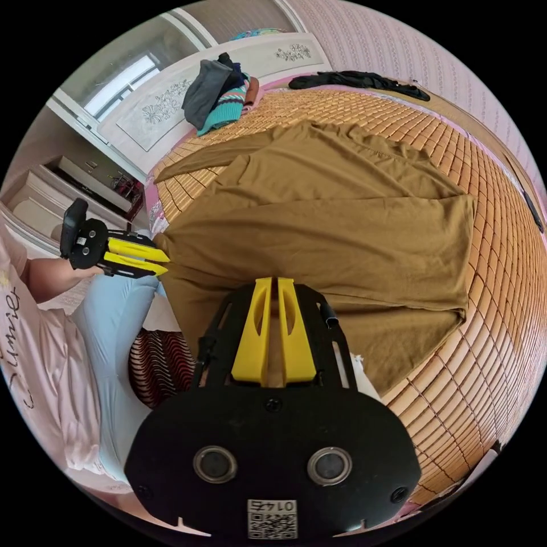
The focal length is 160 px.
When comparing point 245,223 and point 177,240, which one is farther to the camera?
point 177,240

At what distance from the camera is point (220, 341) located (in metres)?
0.071

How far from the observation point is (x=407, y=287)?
0.131 metres

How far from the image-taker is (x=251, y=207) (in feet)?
0.757

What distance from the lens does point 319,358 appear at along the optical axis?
0.063 meters

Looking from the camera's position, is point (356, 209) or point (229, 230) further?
point (229, 230)

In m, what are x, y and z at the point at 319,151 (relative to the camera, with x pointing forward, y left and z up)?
(0.234, -0.082, 0.236)

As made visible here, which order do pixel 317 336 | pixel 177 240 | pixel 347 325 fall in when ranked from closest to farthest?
pixel 317 336, pixel 347 325, pixel 177 240

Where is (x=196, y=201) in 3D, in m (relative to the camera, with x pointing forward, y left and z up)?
(0.292, 0.165, 0.162)

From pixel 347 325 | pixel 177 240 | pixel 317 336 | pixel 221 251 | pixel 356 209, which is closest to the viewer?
pixel 317 336

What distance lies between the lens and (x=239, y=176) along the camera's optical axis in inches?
10.59

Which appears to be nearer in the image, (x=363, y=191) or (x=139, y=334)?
(x=363, y=191)

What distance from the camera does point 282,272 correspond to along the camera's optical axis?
0.183 m

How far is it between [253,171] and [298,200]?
0.126 m

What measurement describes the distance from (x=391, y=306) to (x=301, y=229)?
5.30 inches

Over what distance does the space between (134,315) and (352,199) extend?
50.0 centimetres

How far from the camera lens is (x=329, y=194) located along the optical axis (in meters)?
0.199

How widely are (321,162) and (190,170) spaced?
1.257 feet

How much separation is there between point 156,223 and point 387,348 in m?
0.533

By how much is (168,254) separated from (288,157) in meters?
0.293

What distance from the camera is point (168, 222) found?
0.314m

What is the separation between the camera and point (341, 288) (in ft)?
0.515

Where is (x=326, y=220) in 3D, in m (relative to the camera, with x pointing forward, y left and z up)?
(0.184, -0.063, 0.073)
